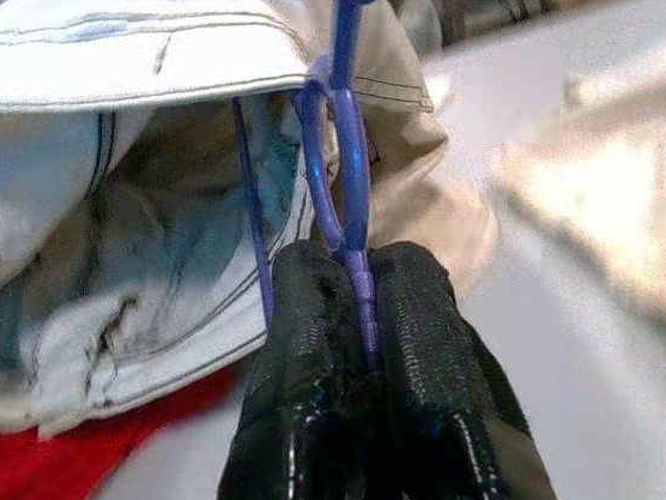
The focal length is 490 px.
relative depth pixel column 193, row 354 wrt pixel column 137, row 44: 8.9 centimeters.
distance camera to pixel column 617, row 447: 16.9 centimeters.
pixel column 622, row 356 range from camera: 19.1 centimeters.
